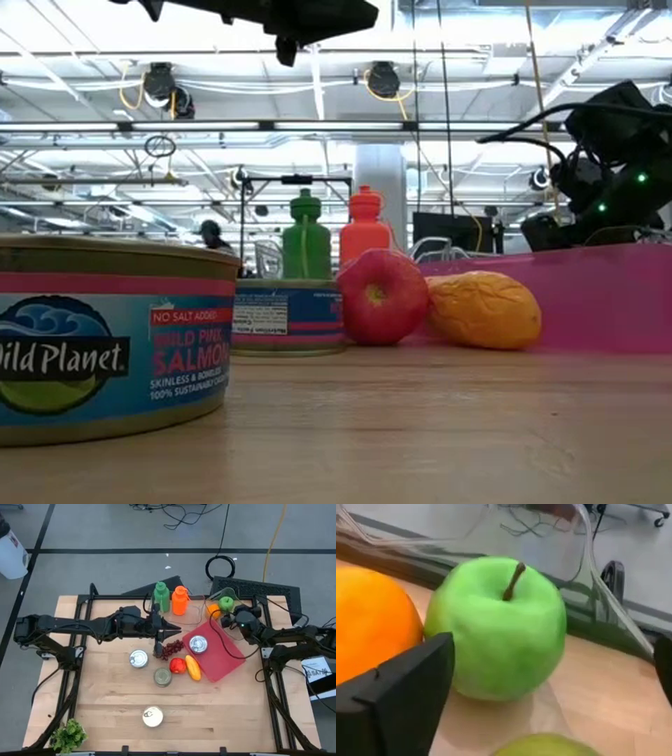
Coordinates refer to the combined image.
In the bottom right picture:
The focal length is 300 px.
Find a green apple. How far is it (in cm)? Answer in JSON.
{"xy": [496, 625], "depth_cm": 13.5}
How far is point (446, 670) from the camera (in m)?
0.095
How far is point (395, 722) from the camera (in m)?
0.067
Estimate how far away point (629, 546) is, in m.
2.104
